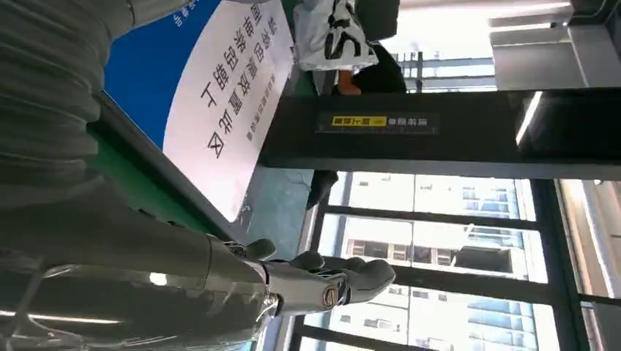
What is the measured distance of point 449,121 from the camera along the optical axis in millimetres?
448

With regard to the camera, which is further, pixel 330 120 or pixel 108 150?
pixel 330 120

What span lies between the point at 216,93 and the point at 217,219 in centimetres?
14.6

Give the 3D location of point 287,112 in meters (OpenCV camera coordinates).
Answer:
(-0.039, -0.108, 0.530)

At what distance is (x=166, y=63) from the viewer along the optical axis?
28.1cm

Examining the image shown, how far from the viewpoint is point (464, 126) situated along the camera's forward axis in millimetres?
438

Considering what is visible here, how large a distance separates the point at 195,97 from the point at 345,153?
8.96 inches

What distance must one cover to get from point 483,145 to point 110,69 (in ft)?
1.382

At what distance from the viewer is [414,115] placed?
466 mm

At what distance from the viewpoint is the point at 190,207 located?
343mm

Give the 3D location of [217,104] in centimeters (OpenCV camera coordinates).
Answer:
(-10.7, -8.4, 36.2)

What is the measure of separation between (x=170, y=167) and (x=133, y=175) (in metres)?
0.032

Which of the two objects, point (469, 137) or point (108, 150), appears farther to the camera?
point (469, 137)

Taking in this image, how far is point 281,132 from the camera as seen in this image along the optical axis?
0.512m

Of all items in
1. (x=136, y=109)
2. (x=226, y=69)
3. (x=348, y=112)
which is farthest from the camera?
(x=348, y=112)

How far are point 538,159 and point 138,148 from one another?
446 millimetres

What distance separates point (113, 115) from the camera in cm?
23.8

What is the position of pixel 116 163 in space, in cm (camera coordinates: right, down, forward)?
(-16.6, -1.2, 26.8)

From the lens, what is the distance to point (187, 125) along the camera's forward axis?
31.5 centimetres

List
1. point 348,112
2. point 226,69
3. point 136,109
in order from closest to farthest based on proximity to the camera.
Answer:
point 136,109
point 226,69
point 348,112

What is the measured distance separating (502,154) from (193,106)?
0.378 meters

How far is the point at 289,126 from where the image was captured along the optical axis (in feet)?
1.692
